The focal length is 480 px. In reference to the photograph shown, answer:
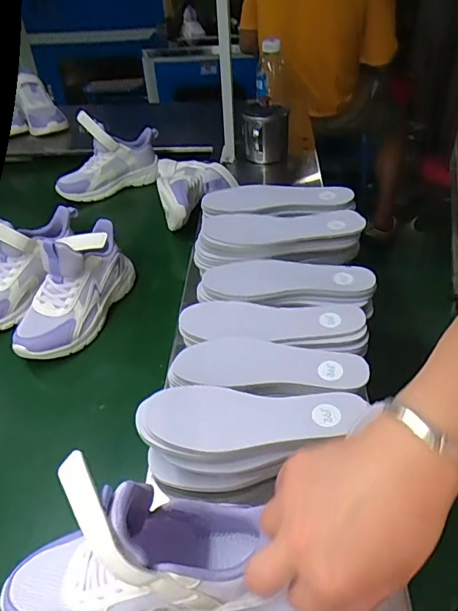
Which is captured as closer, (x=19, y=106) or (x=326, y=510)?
(x=326, y=510)

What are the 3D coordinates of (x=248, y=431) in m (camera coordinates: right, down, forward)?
(0.018, 0.116, 0.443)

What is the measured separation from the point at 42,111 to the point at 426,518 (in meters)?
1.314

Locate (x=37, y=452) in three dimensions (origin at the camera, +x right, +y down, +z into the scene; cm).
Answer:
(-21.8, 16.7, 54.5)

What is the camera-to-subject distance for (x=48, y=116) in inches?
48.79

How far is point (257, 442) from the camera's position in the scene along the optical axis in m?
0.435

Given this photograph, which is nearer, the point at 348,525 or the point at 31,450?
the point at 348,525

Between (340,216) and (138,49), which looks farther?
(138,49)

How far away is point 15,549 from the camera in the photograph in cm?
47.0

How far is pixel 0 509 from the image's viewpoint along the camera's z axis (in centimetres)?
50.1

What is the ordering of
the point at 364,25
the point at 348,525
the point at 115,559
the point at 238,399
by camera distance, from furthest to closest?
the point at 364,25 > the point at 238,399 > the point at 115,559 > the point at 348,525

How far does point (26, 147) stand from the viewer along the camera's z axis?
126.9cm

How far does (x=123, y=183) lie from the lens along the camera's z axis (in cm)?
105.1

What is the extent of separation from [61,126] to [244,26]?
3.399ft

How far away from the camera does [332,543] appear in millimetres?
221

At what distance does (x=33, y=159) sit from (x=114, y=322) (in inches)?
32.51

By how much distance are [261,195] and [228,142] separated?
1.156ft

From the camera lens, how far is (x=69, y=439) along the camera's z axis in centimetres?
56.0

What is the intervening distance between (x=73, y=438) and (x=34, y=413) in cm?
6.2

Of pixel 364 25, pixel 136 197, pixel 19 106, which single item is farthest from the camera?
pixel 364 25

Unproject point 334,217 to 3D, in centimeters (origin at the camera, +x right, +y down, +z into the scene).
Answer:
(16.2, -13.6, 73.6)

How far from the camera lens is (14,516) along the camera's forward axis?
0.495m

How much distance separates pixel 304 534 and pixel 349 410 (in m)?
0.239
